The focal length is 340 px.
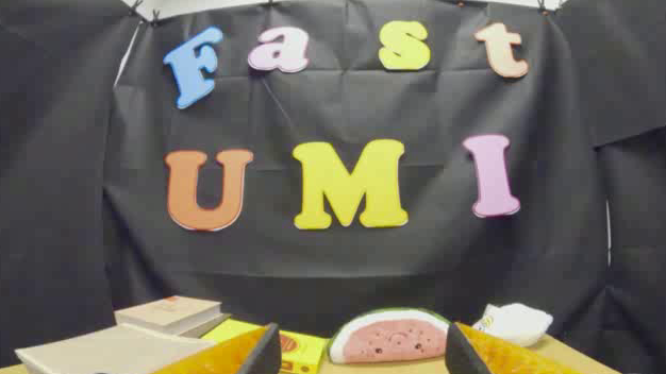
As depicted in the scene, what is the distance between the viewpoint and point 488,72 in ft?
3.601

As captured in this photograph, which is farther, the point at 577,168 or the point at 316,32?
the point at 316,32

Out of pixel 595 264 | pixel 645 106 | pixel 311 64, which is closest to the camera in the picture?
pixel 645 106

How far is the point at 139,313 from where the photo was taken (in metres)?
0.690

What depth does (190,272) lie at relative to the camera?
3.578ft

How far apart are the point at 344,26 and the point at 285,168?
0.691 meters

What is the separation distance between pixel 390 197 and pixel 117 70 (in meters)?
1.323

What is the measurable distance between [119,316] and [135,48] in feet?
4.310

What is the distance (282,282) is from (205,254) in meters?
0.290

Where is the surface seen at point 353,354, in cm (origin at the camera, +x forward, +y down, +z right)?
(67.5, 42.6, 3.4)

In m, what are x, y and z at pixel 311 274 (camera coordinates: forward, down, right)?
(1.053, 0.317, -0.074)

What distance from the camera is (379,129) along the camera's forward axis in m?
1.121

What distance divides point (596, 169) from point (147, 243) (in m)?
1.624

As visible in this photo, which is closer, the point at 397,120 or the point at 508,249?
the point at 508,249

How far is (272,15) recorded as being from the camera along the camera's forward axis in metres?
1.288

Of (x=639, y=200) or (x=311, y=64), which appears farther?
(x=311, y=64)

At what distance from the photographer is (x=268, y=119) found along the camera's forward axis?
3.882ft

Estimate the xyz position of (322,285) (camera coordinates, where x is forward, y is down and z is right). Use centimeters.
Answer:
(104.1, 35.4, -3.8)

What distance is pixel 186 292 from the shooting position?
3.518ft

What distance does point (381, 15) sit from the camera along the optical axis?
1.222 metres

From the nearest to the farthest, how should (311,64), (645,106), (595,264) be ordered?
(645,106) < (595,264) < (311,64)

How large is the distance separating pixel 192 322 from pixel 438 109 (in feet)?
3.486

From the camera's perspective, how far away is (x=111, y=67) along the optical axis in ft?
3.867
